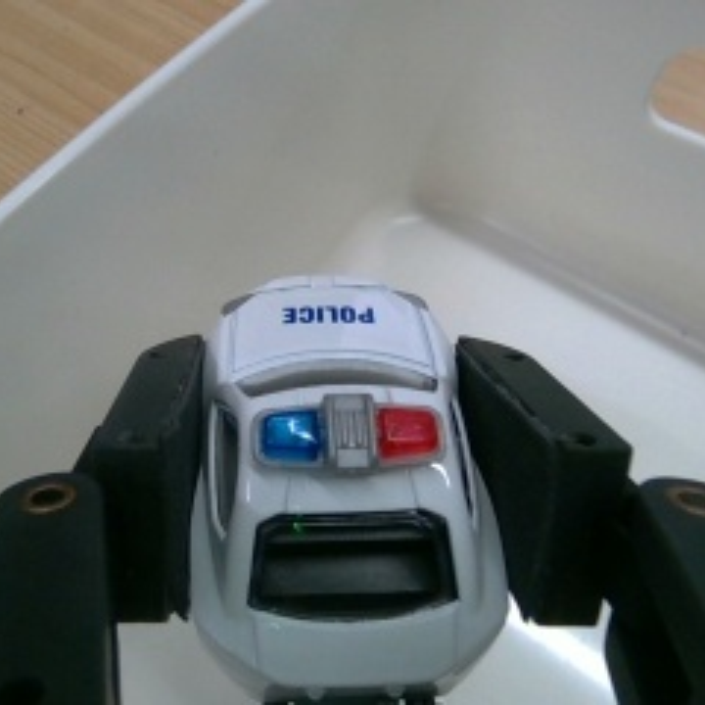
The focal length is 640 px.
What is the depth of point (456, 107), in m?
0.175
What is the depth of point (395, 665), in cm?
7.3
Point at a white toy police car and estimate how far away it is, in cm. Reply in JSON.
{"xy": [351, 600], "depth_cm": 7.6}
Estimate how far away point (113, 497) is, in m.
0.074
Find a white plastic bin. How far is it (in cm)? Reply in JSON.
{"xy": [421, 145], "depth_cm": 18.6}
